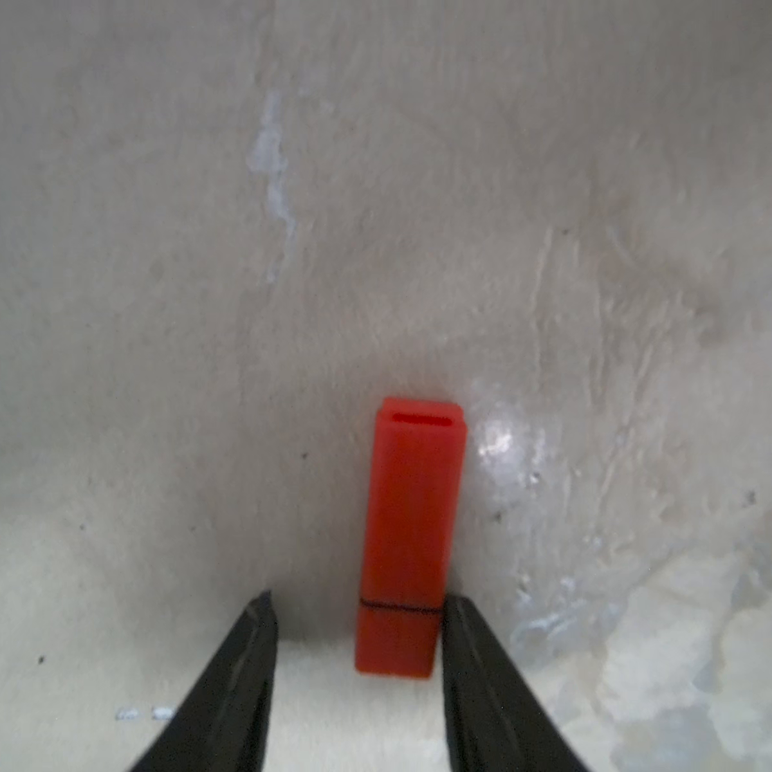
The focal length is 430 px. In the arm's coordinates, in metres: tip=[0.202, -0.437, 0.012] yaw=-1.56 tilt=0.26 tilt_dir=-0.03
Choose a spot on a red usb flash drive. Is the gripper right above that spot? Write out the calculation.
Red usb flash drive: at (409, 534)
Going straight down, the gripper lands at: (366, 620)
Error right in the picture ≈ 0.008 m
Error up in the picture ≈ 0.026 m
Picture right, in the arm's axes = (cos(yaw), sin(yaw)) = (cos(-1.56), sin(-1.56)) = (0.011, -1.000)
Picture up, in the arm's axes = (-sin(yaw), cos(yaw)) = (1.000, 0.011)
Move = error right × picture right + error up × picture up = 0.008 × (0.011, -1.000) + 0.026 × (1.000, 0.011) = (0.026, -0.008) m
Goal = tip + move = (0.202, -0.437) + (0.026, -0.008) = (0.228, -0.445) m
Length of the move = √(0.026² + (-0.008)²) = 0.027 m
Lined up (within 0.02 m)? 0.027 ≥ 0.02, so no
